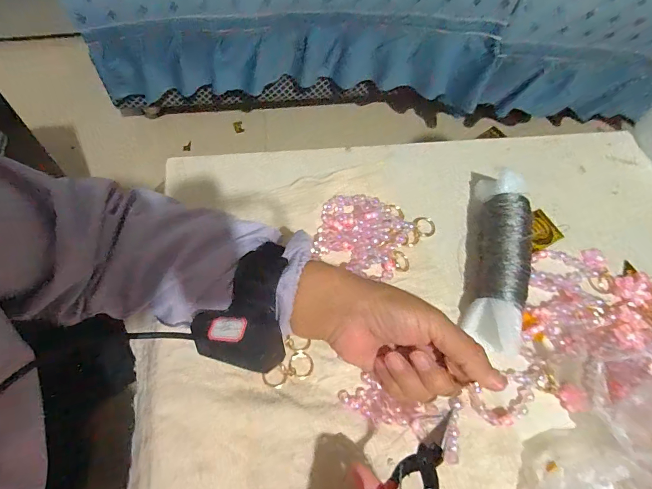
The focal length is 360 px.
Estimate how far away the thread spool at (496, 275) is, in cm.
35.3
